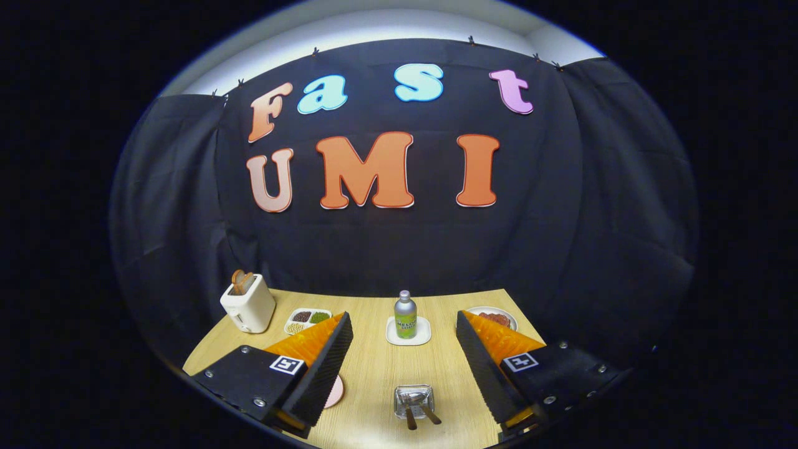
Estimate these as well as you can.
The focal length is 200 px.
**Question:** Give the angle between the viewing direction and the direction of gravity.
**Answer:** Approximately 74 deg.

